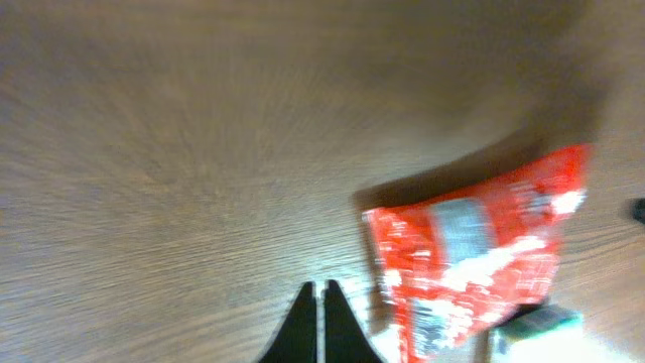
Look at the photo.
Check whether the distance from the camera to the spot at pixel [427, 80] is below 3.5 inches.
No

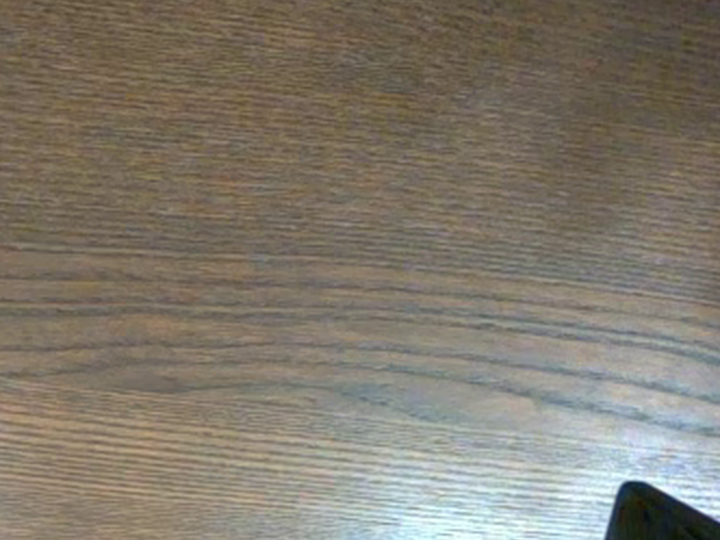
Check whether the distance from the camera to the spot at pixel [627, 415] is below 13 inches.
Yes

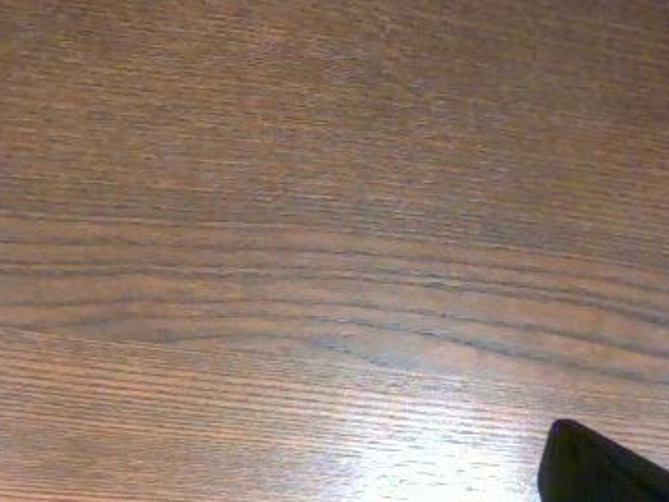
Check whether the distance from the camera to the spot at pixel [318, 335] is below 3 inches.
No

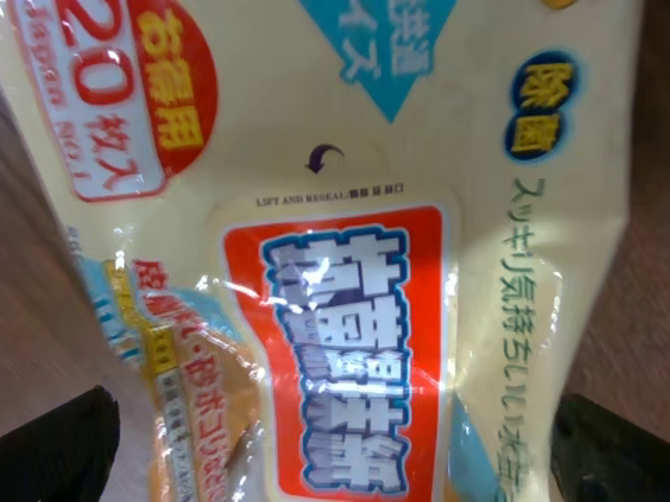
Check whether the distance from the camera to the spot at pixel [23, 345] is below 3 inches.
No

